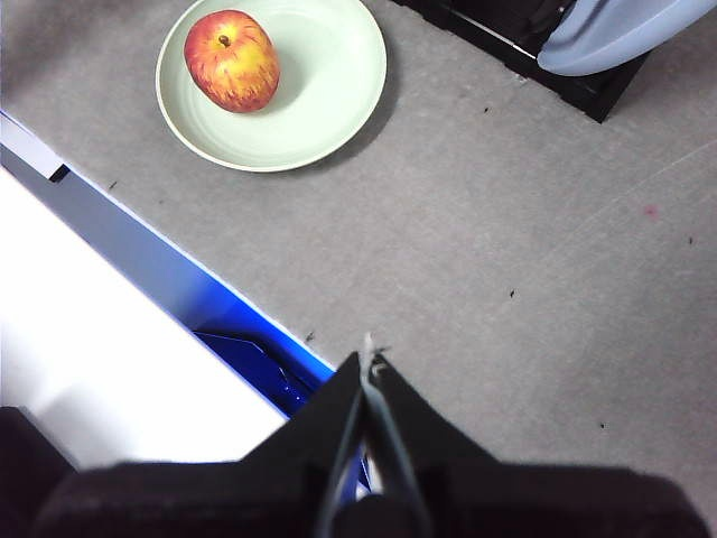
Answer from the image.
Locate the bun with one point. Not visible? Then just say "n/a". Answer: n/a
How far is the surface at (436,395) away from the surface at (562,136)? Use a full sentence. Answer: The straight-line distance between the surface at (436,395) and the surface at (562,136) is 24 centimeters.
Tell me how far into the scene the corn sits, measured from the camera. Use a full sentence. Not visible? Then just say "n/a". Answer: n/a
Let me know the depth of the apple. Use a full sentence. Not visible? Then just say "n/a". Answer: The apple appears at a camera distance of 39 centimeters.
